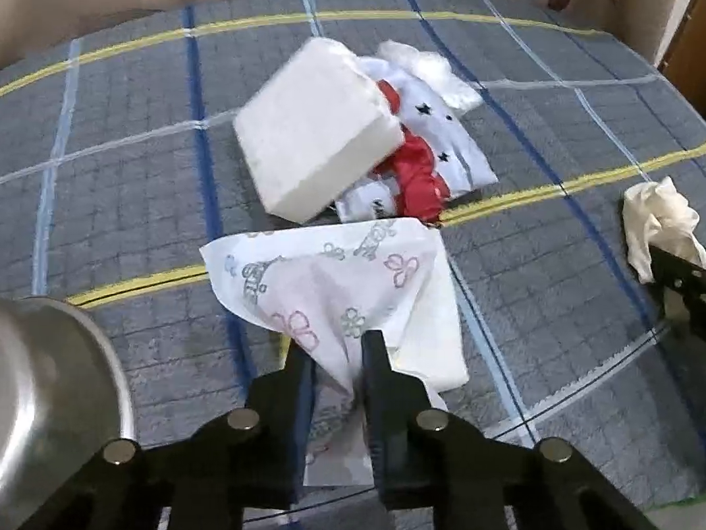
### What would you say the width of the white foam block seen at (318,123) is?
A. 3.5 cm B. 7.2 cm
B.

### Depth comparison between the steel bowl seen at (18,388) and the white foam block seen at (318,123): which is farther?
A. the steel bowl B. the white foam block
B.

